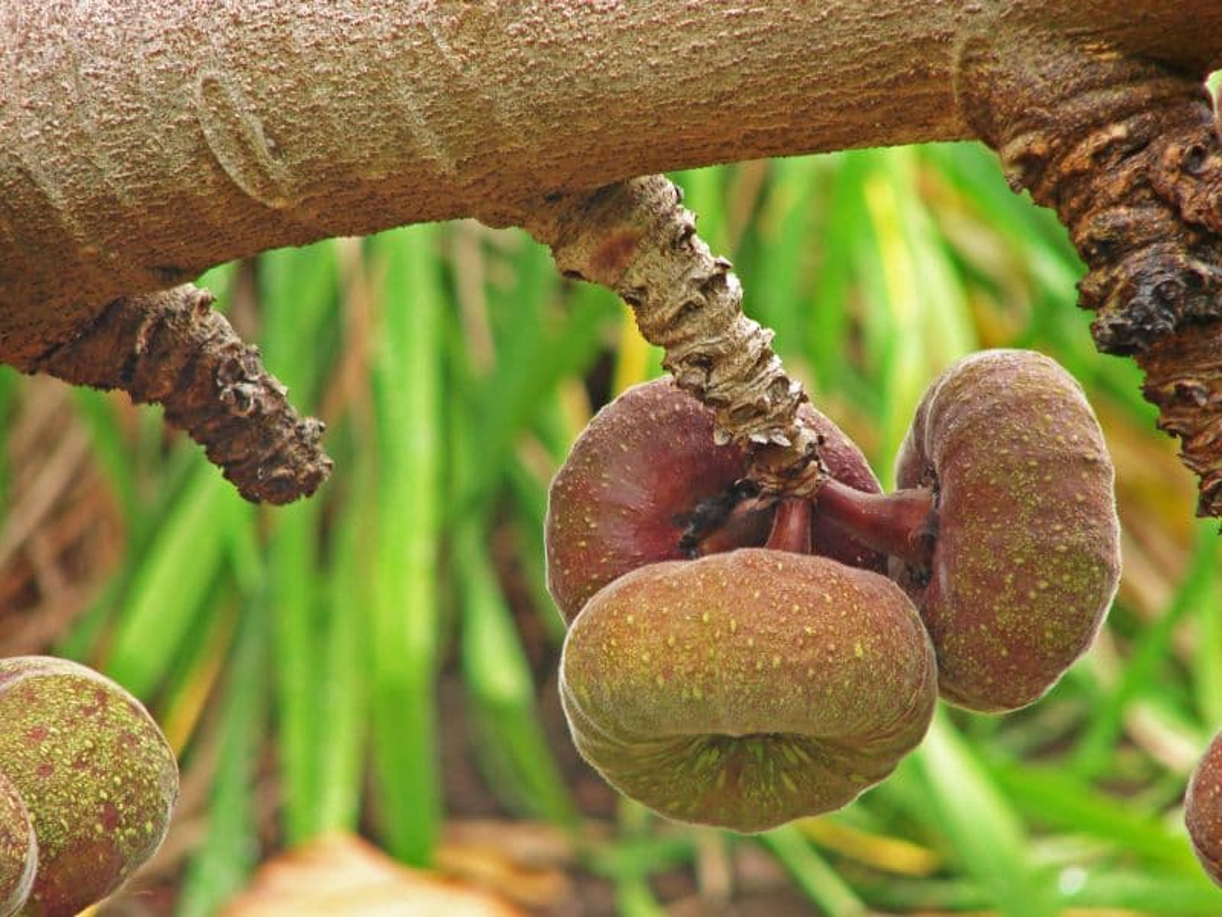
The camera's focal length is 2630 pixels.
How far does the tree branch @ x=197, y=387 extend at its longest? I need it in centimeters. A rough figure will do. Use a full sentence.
The true length of the tree branch @ x=197, y=387, not its pixel size, is 4 cm.
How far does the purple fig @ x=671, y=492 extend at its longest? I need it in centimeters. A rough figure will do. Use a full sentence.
The true length of the purple fig @ x=671, y=492, not its pixel size, is 4 cm.
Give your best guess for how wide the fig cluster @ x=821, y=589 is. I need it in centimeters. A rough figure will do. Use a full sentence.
The width of the fig cluster @ x=821, y=589 is 8 cm.
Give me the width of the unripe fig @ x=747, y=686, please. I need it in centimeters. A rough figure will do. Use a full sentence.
To grasp the unripe fig @ x=747, y=686, the gripper must open about 5 cm.
